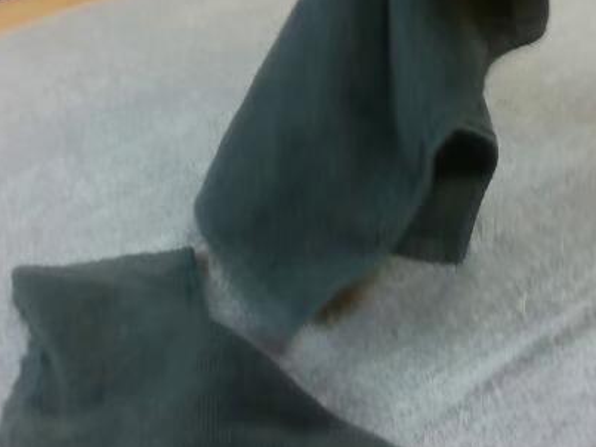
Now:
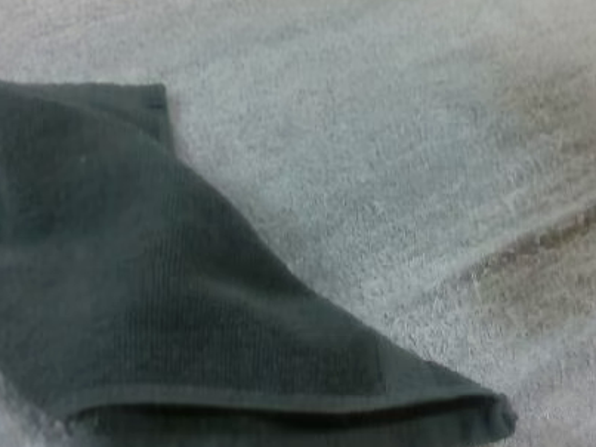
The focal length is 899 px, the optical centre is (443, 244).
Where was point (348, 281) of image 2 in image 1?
[377, 406]
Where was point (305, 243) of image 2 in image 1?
[334, 375]
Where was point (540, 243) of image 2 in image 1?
[555, 343]
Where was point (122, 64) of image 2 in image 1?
[152, 233]
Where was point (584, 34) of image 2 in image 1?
[573, 139]
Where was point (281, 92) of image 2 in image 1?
hidden
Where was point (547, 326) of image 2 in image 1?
[571, 423]
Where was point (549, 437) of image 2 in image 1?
out of view
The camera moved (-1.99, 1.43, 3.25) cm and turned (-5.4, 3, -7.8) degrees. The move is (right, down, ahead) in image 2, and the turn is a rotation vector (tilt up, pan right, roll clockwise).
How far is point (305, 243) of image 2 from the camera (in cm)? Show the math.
Same point in image 1: (334, 375)
Lens distortion: small
Without the rotation = (334, 375) rotated by (5.4, -3, 7.8) degrees = (276, 271)
Shift in x = 276 - 305 = -29 px
Pixels from centre = 276 - 443 = -167 px
Depth = (focal length · move right - pixels from centre · move ahead) / shift = (899 · (-1.99) - (-167) · 3.25) / (-29) = (-1789.01 - (-542.75)) / (-29) = -1246.26 / (-29) = 43.0 cm
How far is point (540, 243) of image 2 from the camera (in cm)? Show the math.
Same point in image 1: (555, 343)
Lens distortion: small
Without the rotation = (555, 343) rotated by (5.4, -3, 7.8) degrees = (498, 269)
Shift in x = 498 - 540 = -42 px
Pixels from centre = 498 - 443 = 55 px
Depth = (focal length · move right - pixels from centre · move ahead) / shift = (899 · (-1.99) - 55 · 3.25) / (-42) = (-1789.01 - 178.75) / (-42) = -1967.76 / (-42) = 46.9 cm
